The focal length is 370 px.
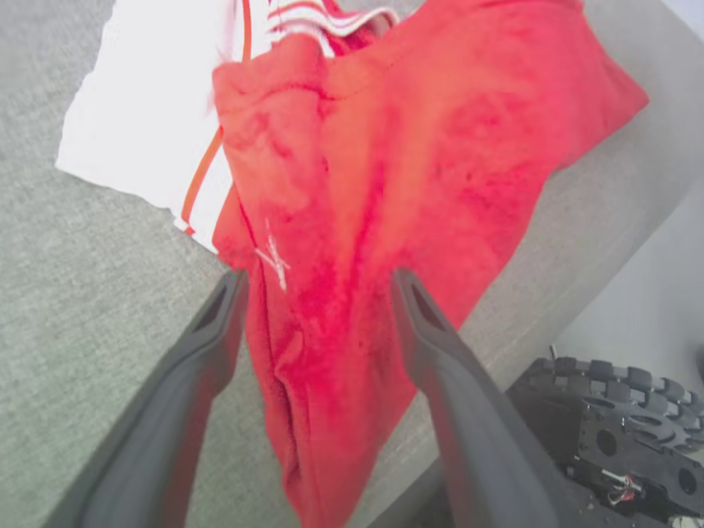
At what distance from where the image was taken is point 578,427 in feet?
1.327

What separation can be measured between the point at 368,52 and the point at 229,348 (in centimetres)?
13.4

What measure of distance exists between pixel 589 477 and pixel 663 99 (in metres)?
0.386

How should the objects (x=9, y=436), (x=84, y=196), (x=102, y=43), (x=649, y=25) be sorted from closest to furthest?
(x=9, y=436), (x=84, y=196), (x=102, y=43), (x=649, y=25)

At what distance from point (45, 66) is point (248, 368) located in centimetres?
15.3

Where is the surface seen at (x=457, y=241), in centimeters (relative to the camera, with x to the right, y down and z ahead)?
(4.1, -0.9, 14.7)

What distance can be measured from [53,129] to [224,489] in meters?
0.149

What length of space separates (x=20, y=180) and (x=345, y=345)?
13.3cm

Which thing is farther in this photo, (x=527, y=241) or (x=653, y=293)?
(x=653, y=293)

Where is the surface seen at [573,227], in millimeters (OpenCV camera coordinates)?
(133, -22, 225)

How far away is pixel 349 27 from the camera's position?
0.164m

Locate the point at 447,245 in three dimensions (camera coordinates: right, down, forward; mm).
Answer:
(37, -7, 145)

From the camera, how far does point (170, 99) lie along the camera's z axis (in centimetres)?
14.5

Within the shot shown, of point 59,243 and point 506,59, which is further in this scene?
point 506,59

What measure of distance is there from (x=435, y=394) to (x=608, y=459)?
449 mm

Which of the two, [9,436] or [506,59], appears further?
[506,59]

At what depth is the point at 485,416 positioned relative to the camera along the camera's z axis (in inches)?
2.58

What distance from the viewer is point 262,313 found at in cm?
12.7

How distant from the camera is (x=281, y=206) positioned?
12.7 cm

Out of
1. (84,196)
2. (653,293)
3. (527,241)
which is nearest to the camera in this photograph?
(84,196)

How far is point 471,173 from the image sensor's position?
5.91 inches

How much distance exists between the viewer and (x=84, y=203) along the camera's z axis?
0.128m

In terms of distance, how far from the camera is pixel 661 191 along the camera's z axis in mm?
282
